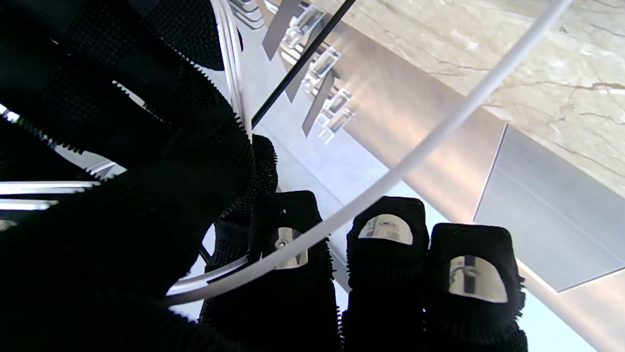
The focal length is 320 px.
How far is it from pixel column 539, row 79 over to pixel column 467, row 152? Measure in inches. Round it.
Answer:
Roughly 7 in in a straight line.
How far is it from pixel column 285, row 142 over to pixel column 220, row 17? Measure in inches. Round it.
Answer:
Roughly 18 in in a straight line.
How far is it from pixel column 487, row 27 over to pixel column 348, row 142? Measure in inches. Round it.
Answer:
Roughly 10 in in a straight line.
